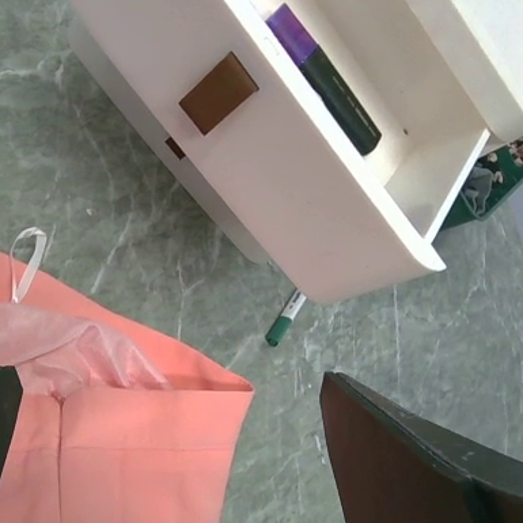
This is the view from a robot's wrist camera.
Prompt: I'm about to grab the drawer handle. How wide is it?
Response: 0.020 metres.

